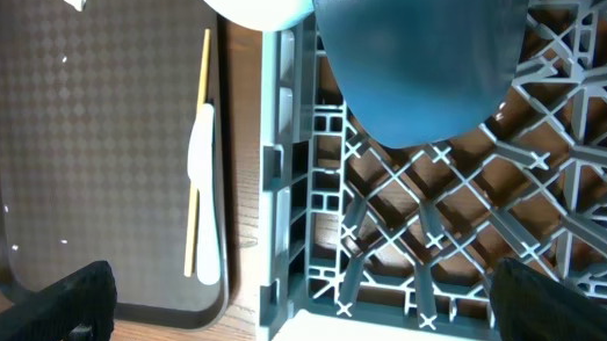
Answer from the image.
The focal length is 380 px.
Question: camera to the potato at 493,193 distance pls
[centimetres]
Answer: Not in frame.

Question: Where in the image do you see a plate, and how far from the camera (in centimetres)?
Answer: 413,40, 12.8 centimeters

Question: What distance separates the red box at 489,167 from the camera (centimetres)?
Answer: Red box not found.

